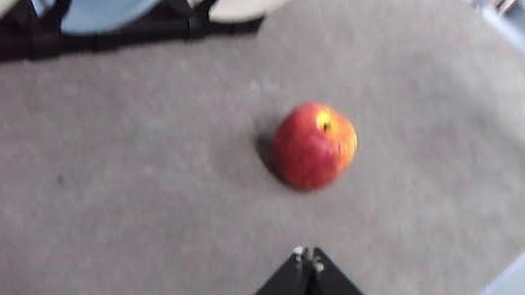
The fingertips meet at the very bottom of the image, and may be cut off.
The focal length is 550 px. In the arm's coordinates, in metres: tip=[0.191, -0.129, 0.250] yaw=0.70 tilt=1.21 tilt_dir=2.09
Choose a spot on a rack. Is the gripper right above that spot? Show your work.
Rack: pixel (23, 35)
Spot straight below the gripper: below the image
Offset right in the image ~ -0.151 m
Offset up in the image ~ 0.324 m
Image right, in the arm's axes = (cos(yaw), sin(yaw)) = (cos(0.70), sin(0.70)) = (0.765, 0.644)
Image up, in the arm's axes = (-sin(yaw), cos(yaw)) = (-0.644, 0.765)
Move = offset right * image right + offset up * image up = -0.151 * (0.765, 0.644) + 0.324 * (-0.644, 0.765) = (-0.324, 0.151) m
Target = tip + move = (0.191, -0.129) + (-0.324, 0.151) = (-0.133, 0.022) m
Length of the move = sqrt((-0.324)**2 + 0.151**2) = 0.357 m
Lined up (within 0.02 m)? 0.357 >= 0.02, so no
